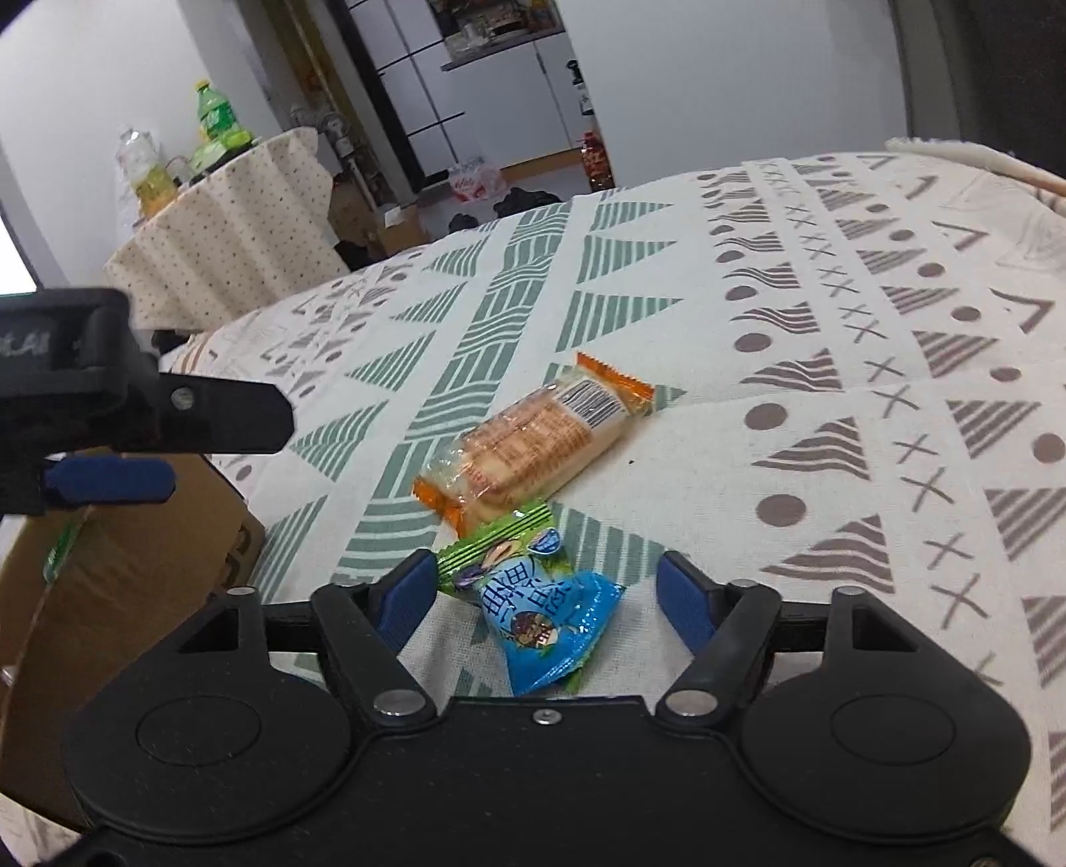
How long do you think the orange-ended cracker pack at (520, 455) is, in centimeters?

about 10.1 cm

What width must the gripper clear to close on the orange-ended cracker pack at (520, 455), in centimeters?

about 4.0 cm

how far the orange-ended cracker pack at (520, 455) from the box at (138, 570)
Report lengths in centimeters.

about 17.7 cm

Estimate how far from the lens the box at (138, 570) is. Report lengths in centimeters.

about 15.5 cm

